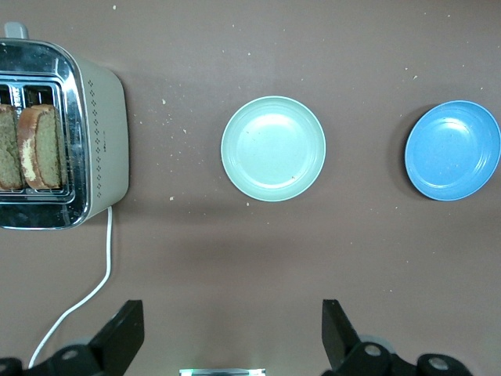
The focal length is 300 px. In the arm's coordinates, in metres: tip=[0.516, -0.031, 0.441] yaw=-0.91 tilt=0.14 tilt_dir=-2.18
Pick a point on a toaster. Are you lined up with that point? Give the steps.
Toaster: pixel (41, 74)
Going straight down, the gripper lands at: (237, 173)
Gap right in the image ≈ -0.241 m
Gap up in the image ≈ 0.162 m
Image right, in the arm's axes = (cos(yaw), sin(yaw)) = (cos(-0.91), sin(-0.91)) = (0.614, -0.790)
Image up, in the arm's axes = (-sin(yaw), cos(yaw)) = (0.790, 0.614)
Move = gap right · image right + gap up · image up = -0.241 · (0.614, -0.790) + 0.162 · (0.790, 0.614) = (-0.020, 0.290) m
Goal = tip + move = (0.516, -0.031) + (-0.020, 0.290) = (0.496, 0.259) m
Distance to move = √((-0.020)² + 0.290²) = 0.291 m
Lined up (within 0.02 m)? 0.291 ≥ 0.02, so no
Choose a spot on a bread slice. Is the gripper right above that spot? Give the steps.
Bread slice: pixel (11, 178)
Going straight down, the gripper lands at: (237, 173)
Gap right in the image ≈ -0.289 m
Gap up in the image ≈ 0.035 m
Image right, in the arm's axes = (cos(yaw), sin(yaw)) = (cos(-0.91), sin(-0.91)) = (0.614, -0.790)
Image up, in the arm's axes = (-sin(yaw), cos(yaw)) = (0.790, 0.614)
Move = gap right · image right + gap up · image up = -0.289 · (0.614, -0.790) + 0.035 · (0.790, 0.614) = (-0.150, 0.250) m
Goal = tip + move = (0.516, -0.031) + (-0.150, 0.250) = (0.366, 0.219) m
Distance to move = √((-0.150)² + 0.250²) = 0.292 m
Lined up (within 0.02 m)? 0.292 ≥ 0.02, so no
